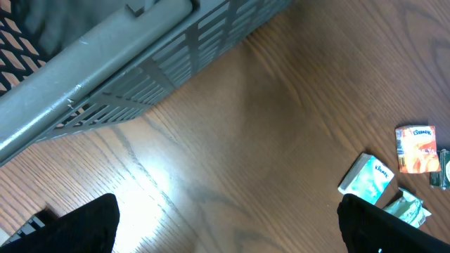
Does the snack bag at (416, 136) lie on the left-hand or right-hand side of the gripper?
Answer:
Right
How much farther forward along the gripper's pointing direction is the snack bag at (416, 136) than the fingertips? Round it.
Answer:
24 cm
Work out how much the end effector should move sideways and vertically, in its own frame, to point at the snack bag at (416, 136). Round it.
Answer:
Right: 30 cm, then down: 10 cm
